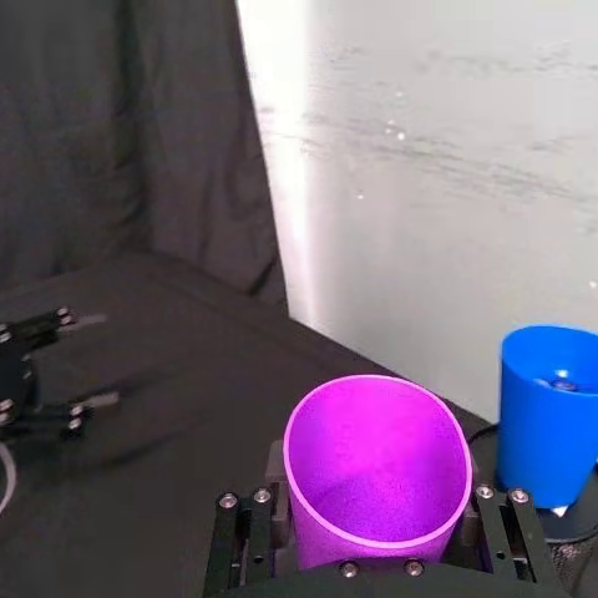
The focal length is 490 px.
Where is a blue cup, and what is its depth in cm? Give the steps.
Location: (556, 376)
Opposite edges: (506, 486), (586, 331)
Size in the image = √((586 − 506)² + (486 − 331)²) = 174 px
True size ≈ 9.3 cm
Distance from the camera = focal length × true size ÷ size in the image = 490 × 9.3 ÷ 174 = 26.2 cm
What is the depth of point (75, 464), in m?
0.413
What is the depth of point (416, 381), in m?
0.922
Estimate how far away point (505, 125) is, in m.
0.622
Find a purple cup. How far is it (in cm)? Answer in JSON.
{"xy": [376, 454], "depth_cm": 17.1}
